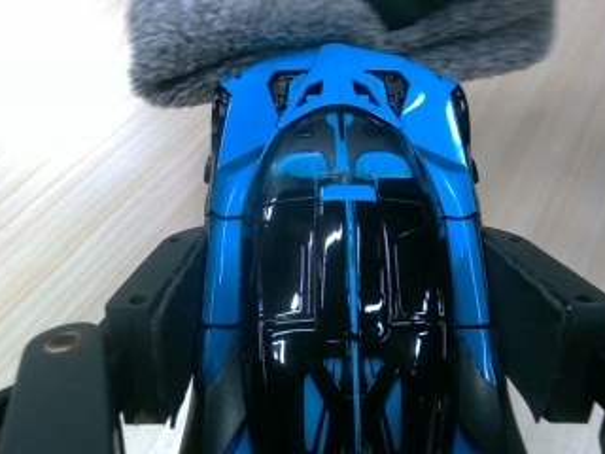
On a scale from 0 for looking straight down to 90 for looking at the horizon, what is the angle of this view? 27 deg
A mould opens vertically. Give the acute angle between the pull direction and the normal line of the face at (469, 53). 56 deg
